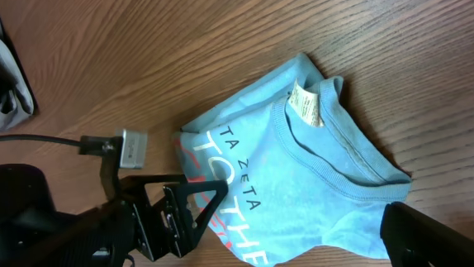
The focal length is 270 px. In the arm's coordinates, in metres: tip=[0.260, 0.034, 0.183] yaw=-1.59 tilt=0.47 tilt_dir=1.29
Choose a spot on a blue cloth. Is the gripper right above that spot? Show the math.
Blue cloth: at (315, 183)
Going straight down, the gripper lands at: (337, 111)
Offset right in the picture: about -0.016 m
Offset up in the picture: about -0.080 m
Picture right, in the arm's axes = (cos(yaw), sin(yaw)) = (cos(-1.59), sin(-1.59)) = (-0.019, -1.000)
Picture up, in the arm's axes = (-sin(yaw), cos(yaw)) = (1.000, -0.019)
Move = offset right * picture right + offset up * picture up = -0.016 * (-0.019, -1.000) + (-0.080) * (1.000, -0.019) = (-0.080, 0.018) m
New position = tip + move = (0.260, 0.034) + (-0.080, 0.018) = (0.180, 0.052) m
Distance to move = sqrt((-0.080)^2 + 0.018^2) = 0.082 m
Lined up (within 0.02 m)? 0.082 >= 0.02, so no
